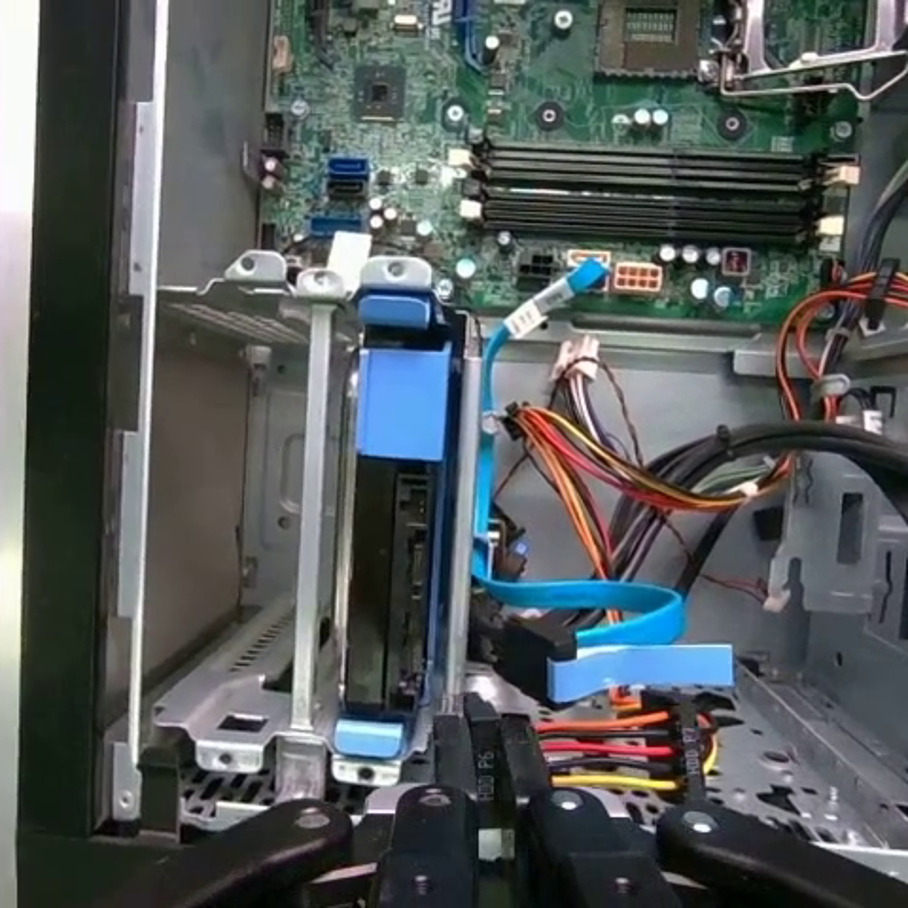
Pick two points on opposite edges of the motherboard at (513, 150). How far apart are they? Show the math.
Actual span ≈ 23.7 cm
Edge pixels: (263, 139), (856, 167)
Span in pixels = √((856 − 263)² + (167 − 139)²) = 594 px
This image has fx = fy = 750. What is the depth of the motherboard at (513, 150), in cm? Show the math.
Distance = focal length × actual span ÷ span in pixels = 750 × 23.7 ÷ 594 = 29.9 cm
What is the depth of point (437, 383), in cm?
18.1
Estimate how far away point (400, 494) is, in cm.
18.7
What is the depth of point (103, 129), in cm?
16.7
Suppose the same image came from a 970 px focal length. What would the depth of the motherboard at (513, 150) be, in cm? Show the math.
Distance = focal length × actual span ÷ span in pixels = 970 × 23.7 ÷ 594 = 38.7 cm
